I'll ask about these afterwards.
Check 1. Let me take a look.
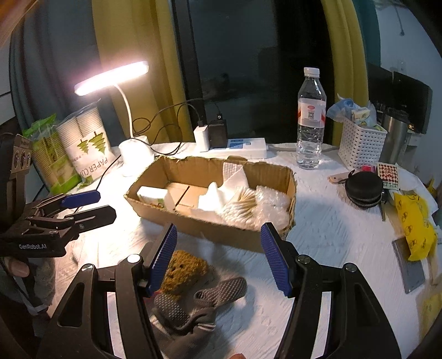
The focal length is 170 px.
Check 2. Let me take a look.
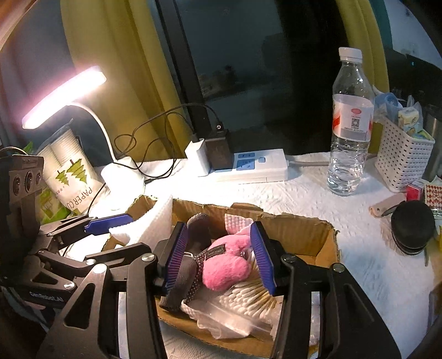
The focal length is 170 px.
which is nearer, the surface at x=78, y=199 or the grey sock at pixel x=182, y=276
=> It's the grey sock at pixel x=182, y=276.
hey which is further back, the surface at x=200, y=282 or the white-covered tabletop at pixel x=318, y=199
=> The white-covered tabletop at pixel x=318, y=199 lies farther out.
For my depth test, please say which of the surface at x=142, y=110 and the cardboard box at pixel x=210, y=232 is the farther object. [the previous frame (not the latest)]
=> The surface at x=142, y=110 is farther.
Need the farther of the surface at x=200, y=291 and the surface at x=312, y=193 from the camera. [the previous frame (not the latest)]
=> The surface at x=312, y=193 is further away.
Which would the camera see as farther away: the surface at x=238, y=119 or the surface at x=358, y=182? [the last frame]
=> The surface at x=238, y=119, by depth.
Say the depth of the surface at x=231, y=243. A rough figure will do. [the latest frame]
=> 7 in, roughly.
